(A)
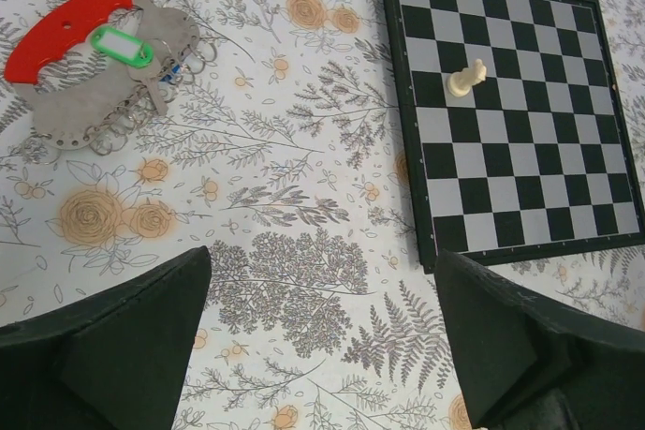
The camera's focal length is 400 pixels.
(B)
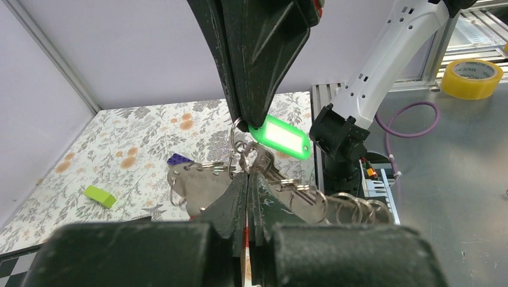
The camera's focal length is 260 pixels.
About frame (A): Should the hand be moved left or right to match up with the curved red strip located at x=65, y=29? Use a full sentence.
The curved red strip located at x=65, y=29 lies to the gripper's left.

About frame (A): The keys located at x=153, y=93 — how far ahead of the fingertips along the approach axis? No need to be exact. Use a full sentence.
Along where the gripper points, the separation between its tips and the keys located at x=153, y=93 is 7 inches.

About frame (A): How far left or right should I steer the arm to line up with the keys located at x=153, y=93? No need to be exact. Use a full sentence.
The lateral move that lines the hand up with the keys located at x=153, y=93 is 5 inches left.

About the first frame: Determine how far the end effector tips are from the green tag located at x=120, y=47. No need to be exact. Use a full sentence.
The straight-line distance between the gripper tips and the green tag located at x=120, y=47 is 11 inches.

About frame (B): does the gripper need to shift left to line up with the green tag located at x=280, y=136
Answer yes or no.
No.

